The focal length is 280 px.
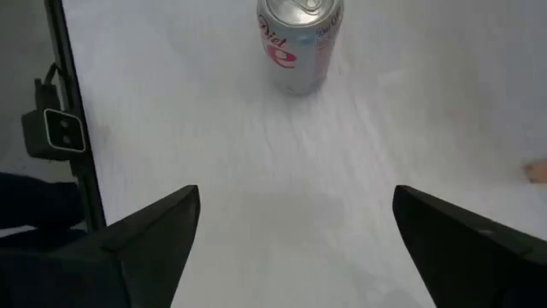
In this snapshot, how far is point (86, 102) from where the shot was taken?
1.107 feet

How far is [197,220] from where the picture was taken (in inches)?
3.99

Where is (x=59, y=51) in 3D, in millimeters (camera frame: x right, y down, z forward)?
(-267, -128, 347)

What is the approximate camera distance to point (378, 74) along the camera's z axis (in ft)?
1.019

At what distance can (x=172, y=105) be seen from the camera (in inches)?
12.87

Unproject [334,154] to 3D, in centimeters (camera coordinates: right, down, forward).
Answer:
(6.7, 0.0, 30.2)

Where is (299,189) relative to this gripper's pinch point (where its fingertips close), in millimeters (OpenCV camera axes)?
(18, 19, 192)

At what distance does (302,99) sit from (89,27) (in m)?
0.287

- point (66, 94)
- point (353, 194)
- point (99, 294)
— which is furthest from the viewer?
point (66, 94)

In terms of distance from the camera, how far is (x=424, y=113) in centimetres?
30.0

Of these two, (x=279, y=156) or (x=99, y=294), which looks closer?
(x=99, y=294)

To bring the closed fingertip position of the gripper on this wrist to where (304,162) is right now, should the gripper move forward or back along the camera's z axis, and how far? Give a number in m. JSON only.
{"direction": "forward", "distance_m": 0.195}

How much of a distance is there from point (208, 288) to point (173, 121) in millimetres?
188

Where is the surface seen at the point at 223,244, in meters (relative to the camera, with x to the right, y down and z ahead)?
(-0.053, 0.096, 0.300)

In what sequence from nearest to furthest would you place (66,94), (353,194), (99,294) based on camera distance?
(99,294)
(353,194)
(66,94)

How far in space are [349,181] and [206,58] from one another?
0.217 metres

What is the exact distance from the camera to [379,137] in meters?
0.301

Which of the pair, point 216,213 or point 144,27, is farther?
point 144,27

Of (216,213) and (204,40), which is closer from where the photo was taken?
(216,213)

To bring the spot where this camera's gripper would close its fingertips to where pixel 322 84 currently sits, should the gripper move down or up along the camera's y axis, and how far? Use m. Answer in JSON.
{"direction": "up", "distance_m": 0.097}

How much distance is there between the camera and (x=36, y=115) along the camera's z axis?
0.910ft

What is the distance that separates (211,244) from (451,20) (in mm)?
365

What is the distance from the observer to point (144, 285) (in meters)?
0.068

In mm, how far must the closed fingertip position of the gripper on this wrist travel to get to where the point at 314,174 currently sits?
195

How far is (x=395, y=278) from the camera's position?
11.05 inches

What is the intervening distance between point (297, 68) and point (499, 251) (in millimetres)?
210

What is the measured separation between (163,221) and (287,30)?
0.169 meters
